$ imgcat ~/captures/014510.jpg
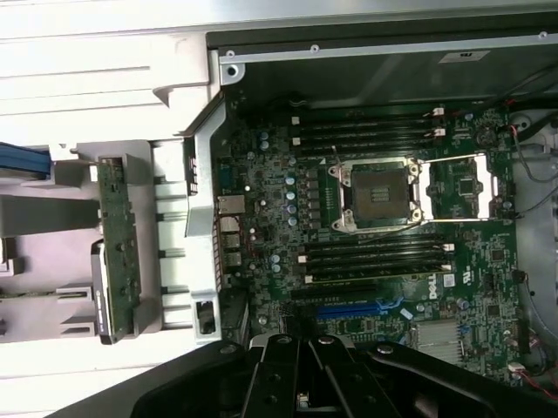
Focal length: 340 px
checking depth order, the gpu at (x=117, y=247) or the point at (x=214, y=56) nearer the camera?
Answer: the point at (x=214, y=56)
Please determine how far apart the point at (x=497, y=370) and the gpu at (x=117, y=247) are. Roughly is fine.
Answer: 41 cm
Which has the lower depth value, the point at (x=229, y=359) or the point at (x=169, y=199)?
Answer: the point at (x=229, y=359)
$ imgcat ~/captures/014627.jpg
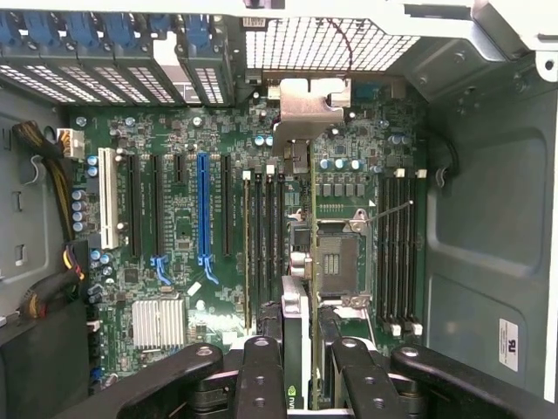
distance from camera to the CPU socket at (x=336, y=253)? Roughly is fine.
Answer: 32 cm
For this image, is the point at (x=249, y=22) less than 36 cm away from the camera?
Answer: yes
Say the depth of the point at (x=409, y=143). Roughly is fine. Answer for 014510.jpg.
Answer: 35 cm
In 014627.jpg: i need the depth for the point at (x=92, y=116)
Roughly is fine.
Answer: 30 cm
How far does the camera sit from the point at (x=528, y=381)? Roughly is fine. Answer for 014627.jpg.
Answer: 20 cm
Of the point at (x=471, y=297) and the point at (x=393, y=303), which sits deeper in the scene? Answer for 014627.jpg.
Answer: the point at (x=393, y=303)
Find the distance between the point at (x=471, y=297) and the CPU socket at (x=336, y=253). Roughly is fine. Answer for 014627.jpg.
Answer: 11 cm
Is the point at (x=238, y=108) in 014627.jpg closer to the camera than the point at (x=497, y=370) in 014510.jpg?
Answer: yes
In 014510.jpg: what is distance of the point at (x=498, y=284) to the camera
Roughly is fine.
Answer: 36 cm
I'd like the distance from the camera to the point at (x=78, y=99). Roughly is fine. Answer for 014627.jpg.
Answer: 28 cm
